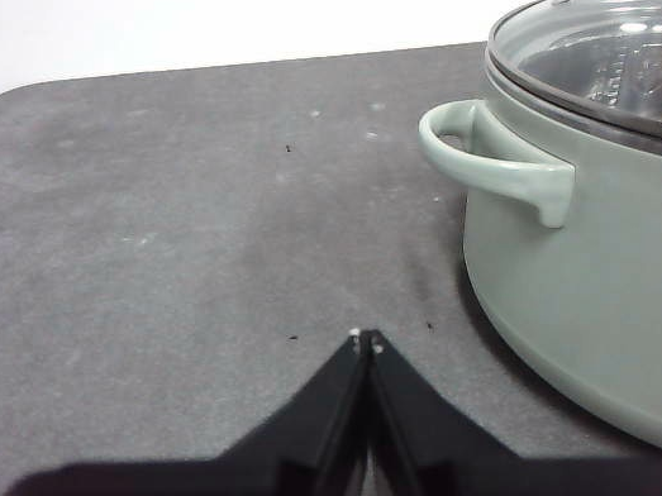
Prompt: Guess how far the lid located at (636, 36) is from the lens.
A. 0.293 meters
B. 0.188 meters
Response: A. 0.293 meters

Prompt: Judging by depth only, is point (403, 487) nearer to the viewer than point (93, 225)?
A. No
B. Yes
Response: B. Yes

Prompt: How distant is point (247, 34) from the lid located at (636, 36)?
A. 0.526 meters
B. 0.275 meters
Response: A. 0.526 meters

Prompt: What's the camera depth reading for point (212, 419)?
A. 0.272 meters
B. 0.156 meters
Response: A. 0.272 meters

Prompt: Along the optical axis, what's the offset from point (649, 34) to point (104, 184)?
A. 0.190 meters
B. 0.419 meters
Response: A. 0.190 meters

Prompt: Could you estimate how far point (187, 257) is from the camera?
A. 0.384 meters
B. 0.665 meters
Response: A. 0.384 meters

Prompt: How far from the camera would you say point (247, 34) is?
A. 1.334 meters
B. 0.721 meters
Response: B. 0.721 meters

